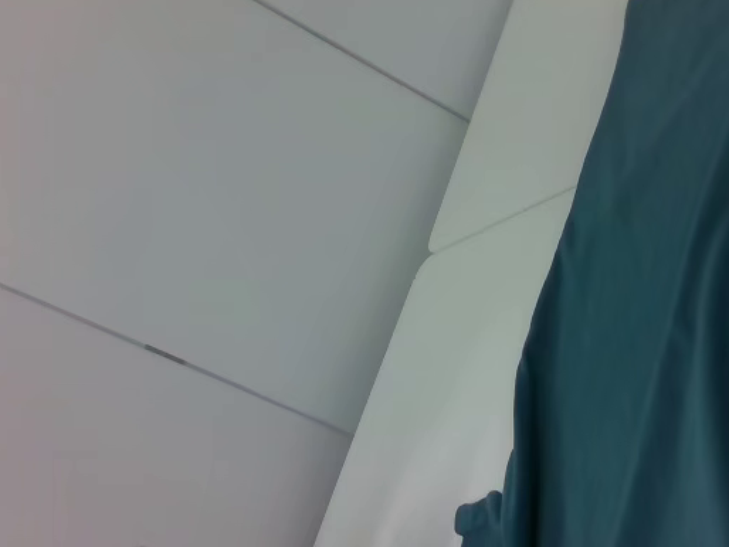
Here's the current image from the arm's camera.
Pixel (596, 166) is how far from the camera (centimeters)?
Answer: 62.9 centimeters.
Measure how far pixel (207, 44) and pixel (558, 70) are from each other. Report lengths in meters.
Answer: 0.380 meters.
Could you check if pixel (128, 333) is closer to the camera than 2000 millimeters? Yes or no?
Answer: Yes.
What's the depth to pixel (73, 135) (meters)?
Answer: 0.888 meters.
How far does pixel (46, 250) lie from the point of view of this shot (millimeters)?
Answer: 874 millimeters.
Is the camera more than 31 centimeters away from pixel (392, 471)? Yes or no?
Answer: Yes.
